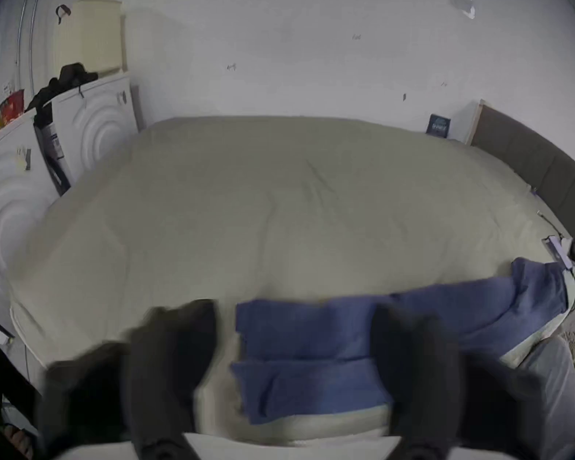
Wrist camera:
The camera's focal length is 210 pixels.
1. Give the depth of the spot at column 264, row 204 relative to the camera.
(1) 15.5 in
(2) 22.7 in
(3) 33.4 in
1
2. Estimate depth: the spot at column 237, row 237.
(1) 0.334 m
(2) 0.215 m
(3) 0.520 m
1
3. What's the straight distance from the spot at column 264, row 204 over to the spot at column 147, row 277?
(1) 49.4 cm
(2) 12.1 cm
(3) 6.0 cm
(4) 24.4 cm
4
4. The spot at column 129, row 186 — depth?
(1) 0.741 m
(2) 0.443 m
2
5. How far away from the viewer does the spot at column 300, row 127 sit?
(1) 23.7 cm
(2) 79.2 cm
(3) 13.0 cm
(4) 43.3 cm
2
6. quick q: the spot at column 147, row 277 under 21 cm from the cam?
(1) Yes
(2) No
2
